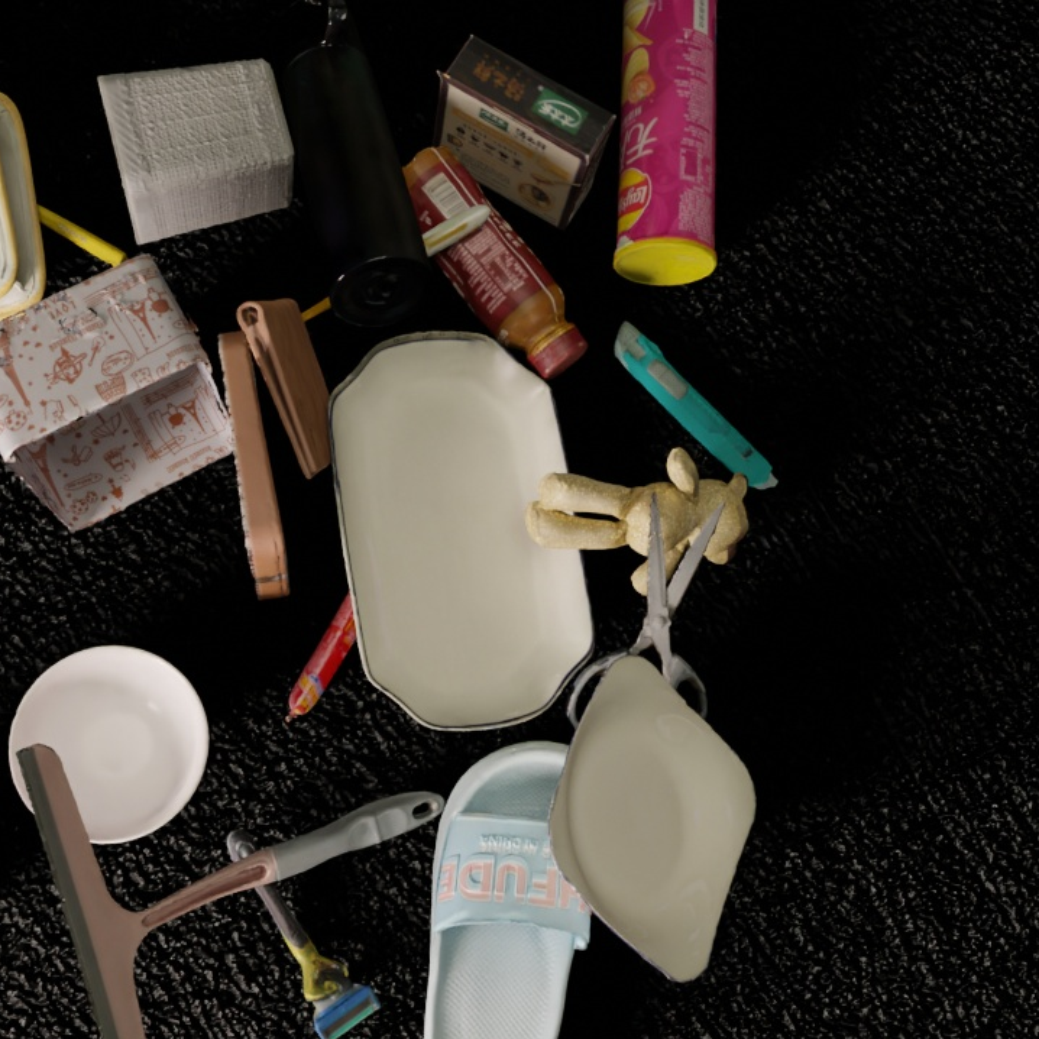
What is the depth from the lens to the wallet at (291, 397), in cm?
85.6
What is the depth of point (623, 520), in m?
0.843
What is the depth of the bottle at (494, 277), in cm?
91.8
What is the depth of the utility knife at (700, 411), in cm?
93.3
